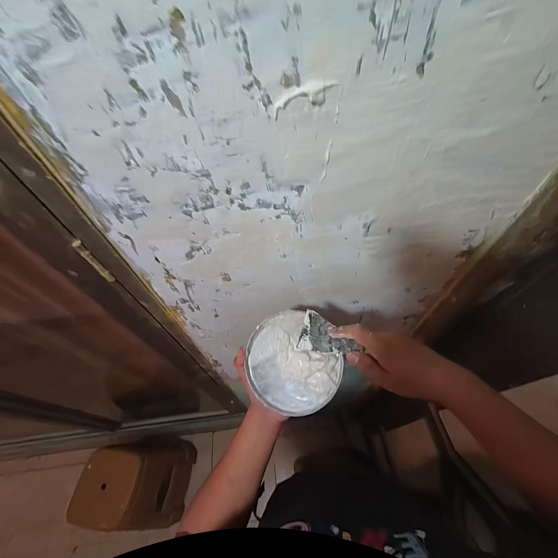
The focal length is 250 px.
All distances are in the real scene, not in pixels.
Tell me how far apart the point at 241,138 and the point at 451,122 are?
0.215 metres

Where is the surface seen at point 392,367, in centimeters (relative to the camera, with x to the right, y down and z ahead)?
(14.3, 11.1, 32.1)

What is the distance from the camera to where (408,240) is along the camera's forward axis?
0.402 metres

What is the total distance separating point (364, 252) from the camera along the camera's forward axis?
0.413 meters

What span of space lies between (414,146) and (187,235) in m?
0.292

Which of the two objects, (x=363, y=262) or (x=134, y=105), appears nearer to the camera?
(x=134, y=105)

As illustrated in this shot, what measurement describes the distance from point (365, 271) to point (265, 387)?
260 millimetres

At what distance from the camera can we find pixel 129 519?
1.045 meters

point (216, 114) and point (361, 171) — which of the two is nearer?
point (216, 114)

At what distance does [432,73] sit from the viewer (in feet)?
0.737

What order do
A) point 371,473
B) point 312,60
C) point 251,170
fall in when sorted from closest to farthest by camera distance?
point 312,60 < point 251,170 < point 371,473

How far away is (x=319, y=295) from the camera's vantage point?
0.505m

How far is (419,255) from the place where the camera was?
1.426 feet

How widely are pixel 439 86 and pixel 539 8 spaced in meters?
0.073

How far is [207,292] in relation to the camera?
455 millimetres

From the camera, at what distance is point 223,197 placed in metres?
0.304

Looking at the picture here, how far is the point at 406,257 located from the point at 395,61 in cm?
29.1

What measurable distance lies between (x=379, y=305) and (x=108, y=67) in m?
0.560

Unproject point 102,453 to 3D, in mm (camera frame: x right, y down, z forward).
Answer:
(-810, 802, 1166)

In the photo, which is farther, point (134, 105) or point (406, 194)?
point (406, 194)

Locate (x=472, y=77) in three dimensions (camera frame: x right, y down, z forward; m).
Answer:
(0.175, -0.182, 0.230)

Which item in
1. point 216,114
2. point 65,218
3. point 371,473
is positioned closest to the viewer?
point 216,114

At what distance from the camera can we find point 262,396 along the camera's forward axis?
0.386 meters
